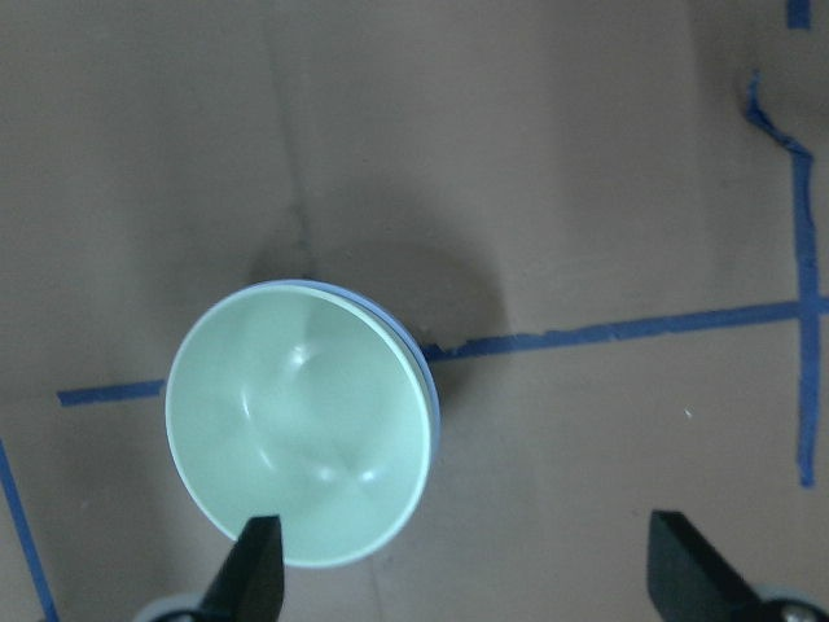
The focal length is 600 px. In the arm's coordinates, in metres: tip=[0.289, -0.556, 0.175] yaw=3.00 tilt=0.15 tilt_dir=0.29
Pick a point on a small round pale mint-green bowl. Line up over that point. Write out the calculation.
Small round pale mint-green bowl: at (303, 420)
Where the gripper would land: (483, 368)
Offset right in the picture ≈ -0.102 m
Offset up in the picture ≈ -0.030 m
Picture right, in the arm's axes = (cos(yaw), sin(yaw)) = (cos(3.00), sin(3.00)) = (-0.990, 0.141)
Picture up, in the arm's axes = (-sin(yaw), cos(yaw)) = (-0.141, -0.990)
Move = offset right × picture right + offset up × picture up = -0.102 × (-0.990, 0.141) + (-0.030) × (-0.141, -0.990) = (0.105, 0.015) m
Target = tip + move = (0.289, -0.556) + (0.105, 0.015) = (0.394, -0.541) m
Distance to move = √(0.105² + 0.015²) = 0.106 m
Lined up before moving (within 0.02 m)? 0.106 ≥ 0.02, so no
